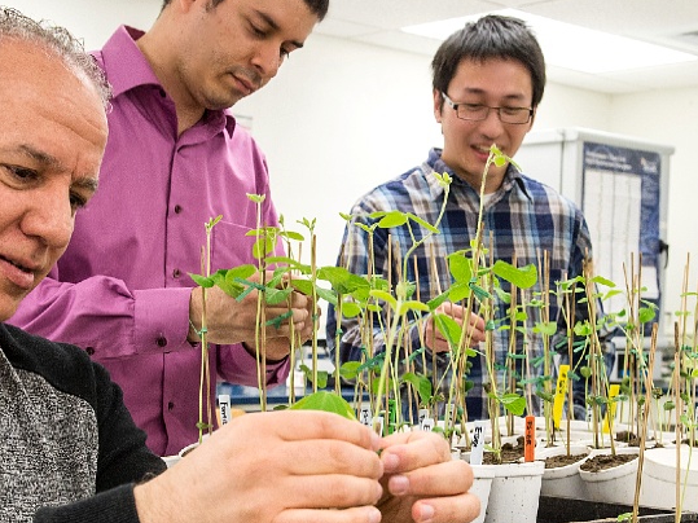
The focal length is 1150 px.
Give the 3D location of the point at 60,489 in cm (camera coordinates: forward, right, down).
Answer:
(110, -27, 21)

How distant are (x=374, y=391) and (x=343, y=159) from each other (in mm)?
5293

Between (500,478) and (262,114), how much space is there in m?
5.06

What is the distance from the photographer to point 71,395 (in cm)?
116

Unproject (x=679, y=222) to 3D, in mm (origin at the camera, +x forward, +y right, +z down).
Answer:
(7868, 2289, -274)

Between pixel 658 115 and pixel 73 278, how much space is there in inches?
271

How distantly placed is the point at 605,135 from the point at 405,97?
1.64m

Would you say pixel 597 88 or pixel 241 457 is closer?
pixel 241 457

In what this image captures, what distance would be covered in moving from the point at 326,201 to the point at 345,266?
484cm

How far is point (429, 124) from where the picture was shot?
7.07 metres

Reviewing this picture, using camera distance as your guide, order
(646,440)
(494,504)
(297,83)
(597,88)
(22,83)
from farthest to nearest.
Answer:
(597,88) → (297,83) → (646,440) → (494,504) → (22,83)

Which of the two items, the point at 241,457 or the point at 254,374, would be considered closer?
the point at 241,457

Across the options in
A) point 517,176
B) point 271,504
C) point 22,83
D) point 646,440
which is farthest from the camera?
point 517,176

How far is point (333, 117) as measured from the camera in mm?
6532

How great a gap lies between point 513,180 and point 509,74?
0.67 ft

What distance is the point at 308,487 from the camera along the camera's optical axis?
2.23ft

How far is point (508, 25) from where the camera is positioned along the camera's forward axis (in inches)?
85.7

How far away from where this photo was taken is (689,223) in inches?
305

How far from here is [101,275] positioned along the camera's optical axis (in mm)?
1572

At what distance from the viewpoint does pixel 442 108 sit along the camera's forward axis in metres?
2.23

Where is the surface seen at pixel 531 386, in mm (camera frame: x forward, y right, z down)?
(1905, 304, 208)

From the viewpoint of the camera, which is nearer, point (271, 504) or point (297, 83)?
point (271, 504)

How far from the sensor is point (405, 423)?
5.00 feet
